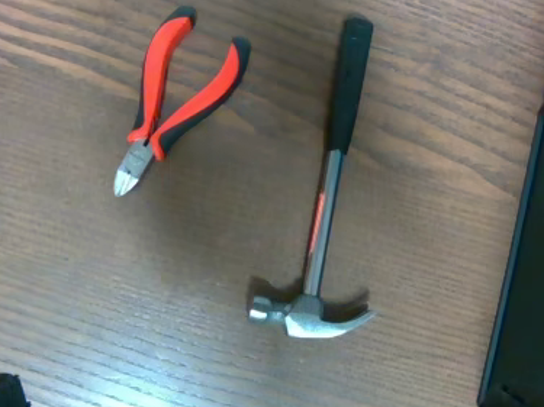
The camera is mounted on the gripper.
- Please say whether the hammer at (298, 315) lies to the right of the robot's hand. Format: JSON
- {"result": true}
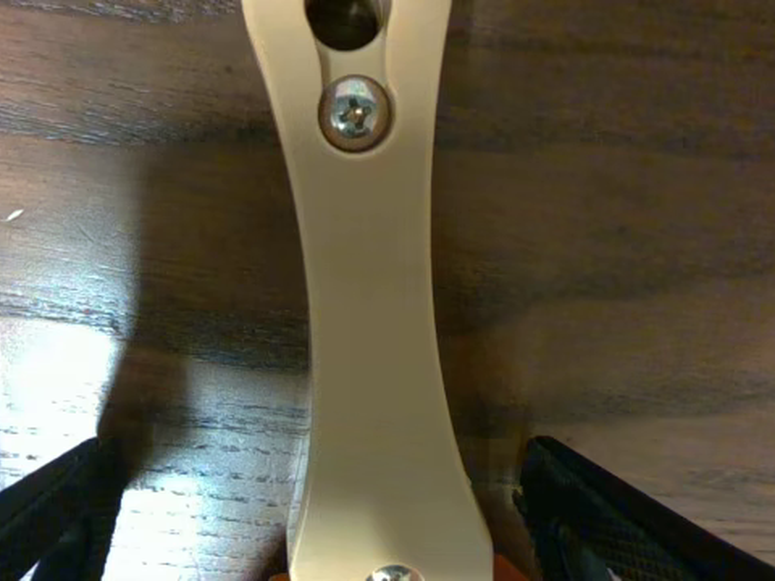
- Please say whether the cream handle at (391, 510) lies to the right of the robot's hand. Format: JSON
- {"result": true}
